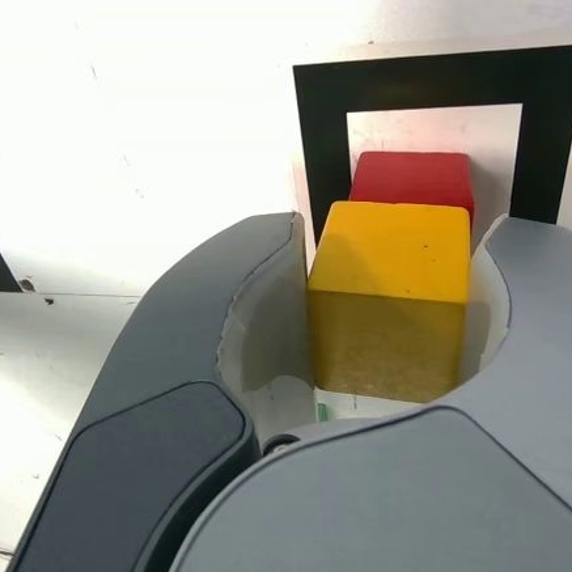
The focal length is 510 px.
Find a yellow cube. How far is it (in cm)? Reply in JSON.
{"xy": [388, 283], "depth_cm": 11.5}
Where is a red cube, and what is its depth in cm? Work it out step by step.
Pixel: (390, 176)
Opposite edges: (358, 167), (470, 189)
Size in pixels = √((470 - 358)² + (189 - 167)²) = 114 px
Real size ≈ 4.0 cm
Depth = focal length × real size / size in pixels = 510 × 4.0 / 114 = 17.9 cm
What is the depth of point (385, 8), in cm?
16.5
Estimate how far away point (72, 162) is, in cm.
22.4
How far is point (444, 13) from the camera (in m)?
0.163
